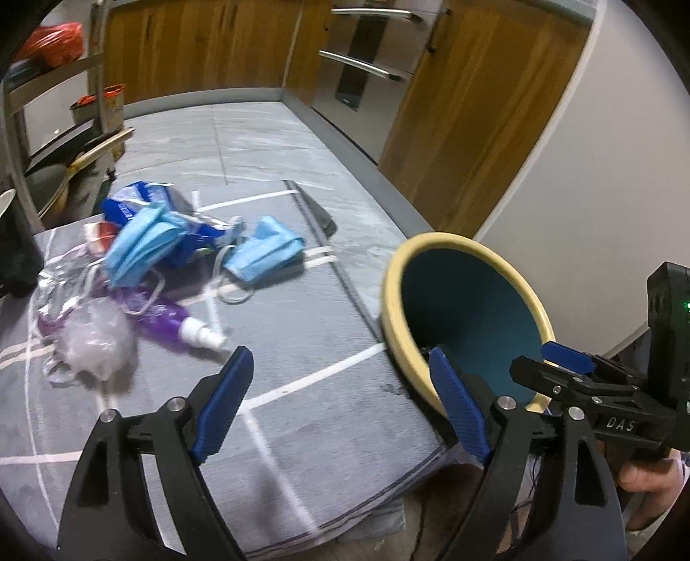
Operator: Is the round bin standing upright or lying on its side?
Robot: Tipped on its side
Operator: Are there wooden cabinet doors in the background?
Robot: Yes, there are.
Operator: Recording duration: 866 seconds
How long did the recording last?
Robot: 866 seconds
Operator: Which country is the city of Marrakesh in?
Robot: Marrakesh is in Morocco.
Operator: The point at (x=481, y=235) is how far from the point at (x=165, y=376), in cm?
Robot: 47.9
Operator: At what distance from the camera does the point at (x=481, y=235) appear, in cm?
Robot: 40.8
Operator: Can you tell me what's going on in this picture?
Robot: A gripper with blue pads is held over a grey cloth with white lines, where face masks, a purple bottle and crumpled plastic lie near a round bin, with wooden cabinets behind.
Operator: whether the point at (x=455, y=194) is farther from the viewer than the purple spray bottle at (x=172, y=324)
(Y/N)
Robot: Y
